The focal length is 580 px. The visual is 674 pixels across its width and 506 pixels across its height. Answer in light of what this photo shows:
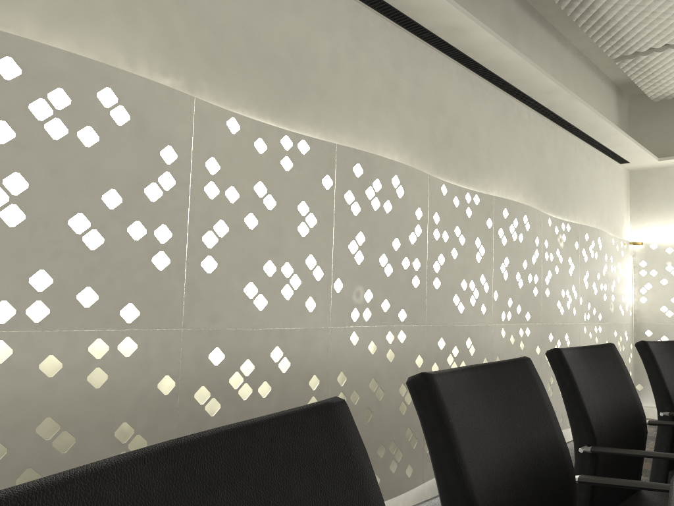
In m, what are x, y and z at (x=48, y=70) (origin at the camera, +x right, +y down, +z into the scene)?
(-0.66, -0.42, 1.34)

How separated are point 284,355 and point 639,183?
13.5 feet

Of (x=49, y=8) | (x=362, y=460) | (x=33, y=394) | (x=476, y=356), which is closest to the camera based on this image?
(x=362, y=460)

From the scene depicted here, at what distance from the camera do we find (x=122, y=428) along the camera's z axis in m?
1.52

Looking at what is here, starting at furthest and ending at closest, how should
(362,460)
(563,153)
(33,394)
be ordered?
(563,153), (33,394), (362,460)

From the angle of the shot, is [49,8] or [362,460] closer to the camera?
[362,460]

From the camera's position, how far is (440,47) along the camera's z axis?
8.78ft

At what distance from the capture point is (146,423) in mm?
1508

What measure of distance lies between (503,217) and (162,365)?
2.04 metres

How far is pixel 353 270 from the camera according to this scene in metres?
2.14

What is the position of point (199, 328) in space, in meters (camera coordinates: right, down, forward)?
(-0.38, 0.21, 1.63)

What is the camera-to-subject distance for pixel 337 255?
2072mm

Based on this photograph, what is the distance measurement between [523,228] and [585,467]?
2.03 metres

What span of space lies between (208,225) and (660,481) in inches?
61.7

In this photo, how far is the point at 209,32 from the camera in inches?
69.5

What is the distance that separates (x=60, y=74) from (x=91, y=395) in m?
0.76

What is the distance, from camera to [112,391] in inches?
57.2

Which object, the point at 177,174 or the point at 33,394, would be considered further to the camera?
the point at 177,174

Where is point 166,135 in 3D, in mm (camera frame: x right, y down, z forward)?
(-457, -316, 1569)

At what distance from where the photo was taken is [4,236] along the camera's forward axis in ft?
4.19

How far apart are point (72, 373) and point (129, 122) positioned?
63cm

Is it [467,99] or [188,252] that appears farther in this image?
[467,99]

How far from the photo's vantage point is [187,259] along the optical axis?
161 cm
